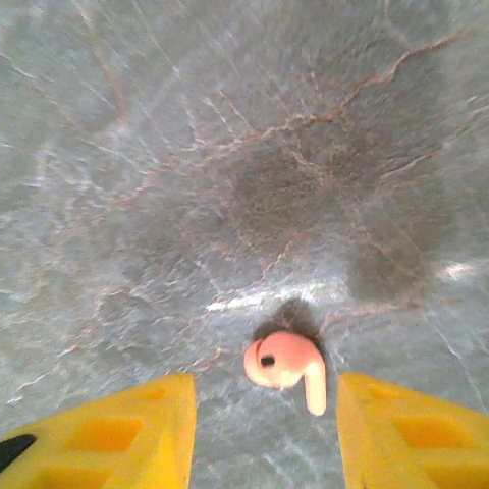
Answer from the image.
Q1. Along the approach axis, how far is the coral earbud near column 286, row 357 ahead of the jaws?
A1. 0.7 in

